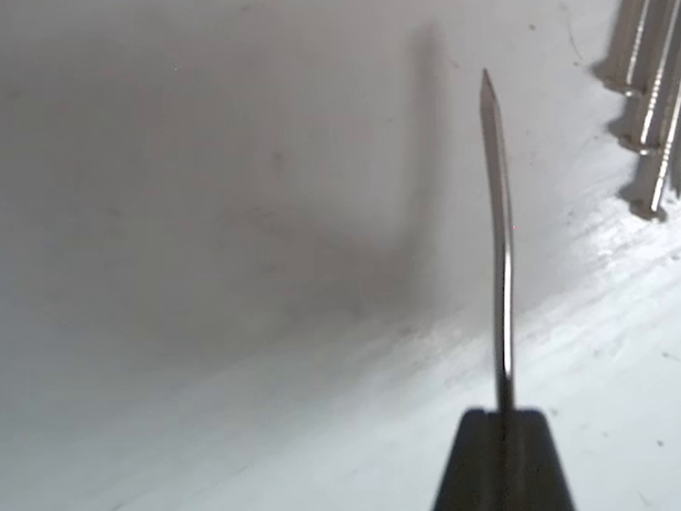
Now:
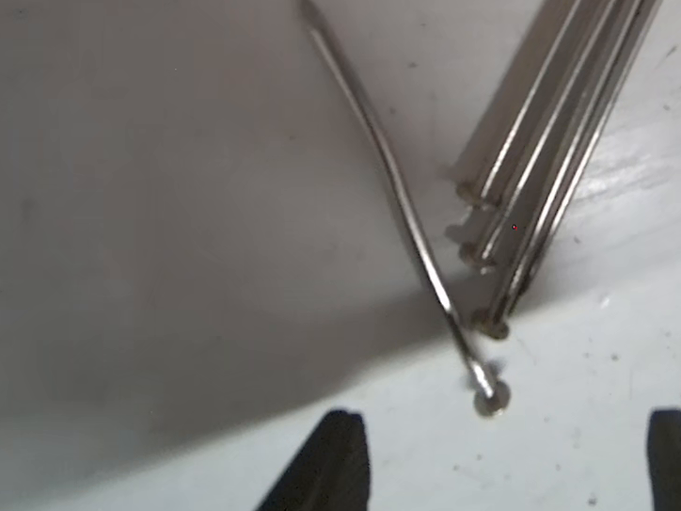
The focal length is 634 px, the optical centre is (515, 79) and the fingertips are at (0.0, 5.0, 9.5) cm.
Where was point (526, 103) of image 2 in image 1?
out of view
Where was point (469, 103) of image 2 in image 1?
[599, 5]
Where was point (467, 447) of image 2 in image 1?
[671, 334]
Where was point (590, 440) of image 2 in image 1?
out of view
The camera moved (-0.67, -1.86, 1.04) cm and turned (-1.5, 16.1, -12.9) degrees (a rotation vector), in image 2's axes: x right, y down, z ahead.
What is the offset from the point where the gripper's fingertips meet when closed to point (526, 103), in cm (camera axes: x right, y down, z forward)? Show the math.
Match in image 1: out of view, so can't triangulate
Depth by eye ~ 10.4 cm
Right of the camera = (x - centre x) * depth / focal length = (526 - 515) * 10.4 / 634 = 0.2 cm
Down from the camera = (y - centre y) * depth / focal length = (103 - 79) * 10.4 / 634 = 0.4 cm
From the fingertips = (right, down, depth) - fingertips = (0.2, 0.4, 10.4) - (0.0, 5.0, 9.5) = (0.2, -4.6, 0.9) cm
Between the fingers? no
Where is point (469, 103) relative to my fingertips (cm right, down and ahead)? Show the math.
Match in image 1: (599, 5)
Lens distortion: small
Corrected for the turn = (599, 5) rotated by (1.5, -16.1, 12.9) degrees = (438, -11)
Parallax in y = -11 - 103 = -114 px
Pixels from centre = -11 - 79 = -90 px
Depth = (focal length * move down - pixels from centre * move ahead) / parallax = (634 * (-1.86) - (-90) * 1.04) / (-114) = (-1179.24 - (-93.6)) / (-114) = -1085.64 / (-114) = 9.5 cm
Right of the camera = (x - centre x) * depth / focal length = (469 - 515) * 9.5 / 634 = -0.7 cm
Down from the camera = (y - centre y) * depth / focal length = (103 - 79) * 9.5 / 634 = 0.4 cm
From the fingertips = (right, down, depth) - fingertips = (-0.7, 0.4, 9.5) - (0.0, 5.0, 9.5) = (-0.7, -4.6, 0.0) cm
Between the fingers? no
